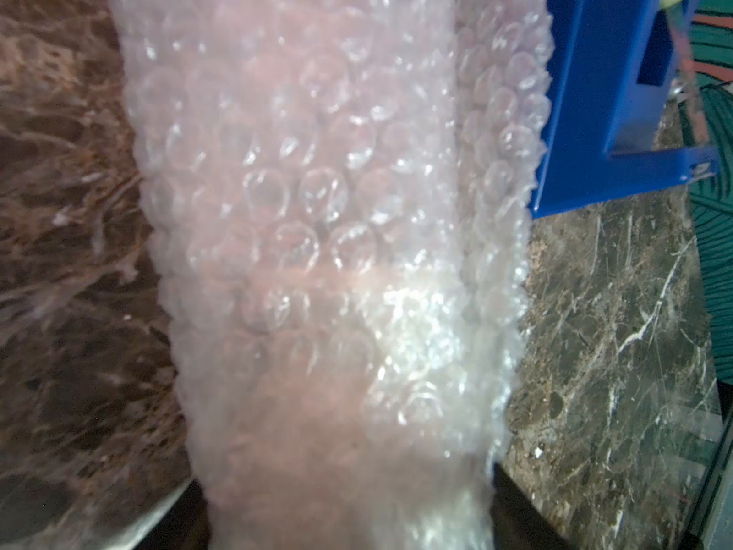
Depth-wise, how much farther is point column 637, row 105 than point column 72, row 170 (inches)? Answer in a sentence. The front-to-back separation from point column 72, row 170 back to point column 637, row 105 is 2.2 in.
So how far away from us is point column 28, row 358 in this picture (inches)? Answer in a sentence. From where the picture was taken, point column 28, row 358 is about 2.9 in away.
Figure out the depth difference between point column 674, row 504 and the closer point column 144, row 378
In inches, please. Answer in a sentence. The camera's distance to point column 674, row 504 is greater than its distance to point column 144, row 378 by 9.0 in.
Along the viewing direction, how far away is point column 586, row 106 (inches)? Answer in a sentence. The camera is separated from point column 586, row 106 by 5.0 in.
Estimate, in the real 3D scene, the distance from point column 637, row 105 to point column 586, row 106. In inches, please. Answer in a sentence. The Euclidean distance from point column 637, row 105 to point column 586, row 106 measures 1.0 in.
